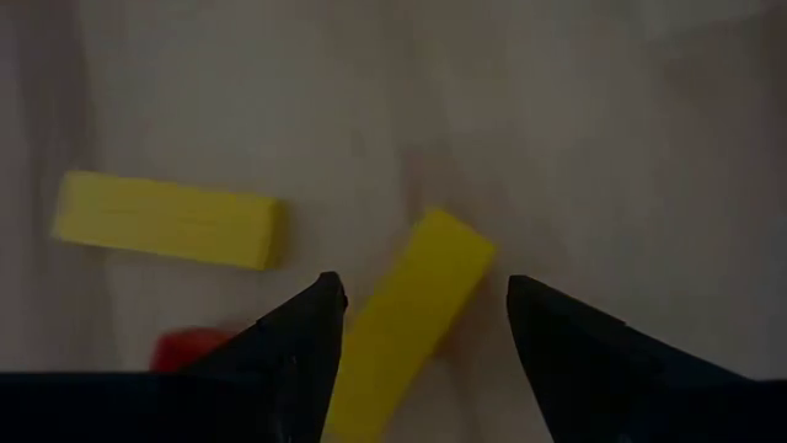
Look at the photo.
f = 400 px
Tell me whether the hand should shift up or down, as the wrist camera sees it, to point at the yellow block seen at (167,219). It's up.
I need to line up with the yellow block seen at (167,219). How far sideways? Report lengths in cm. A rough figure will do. It comes to 9 centimetres to the left.
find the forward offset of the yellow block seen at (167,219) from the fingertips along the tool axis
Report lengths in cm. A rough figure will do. 3 centimetres along the approach axis.
